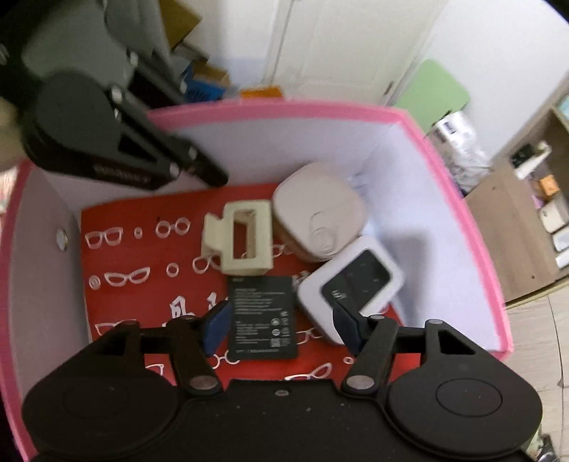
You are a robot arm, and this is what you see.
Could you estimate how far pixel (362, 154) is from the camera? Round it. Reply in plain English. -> Around 0.22 m.
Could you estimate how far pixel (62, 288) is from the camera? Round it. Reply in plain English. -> Around 0.14 m.
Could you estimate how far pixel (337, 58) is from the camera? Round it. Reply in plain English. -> Around 1.10 m.
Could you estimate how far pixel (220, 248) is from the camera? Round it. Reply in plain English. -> Around 0.19 m.
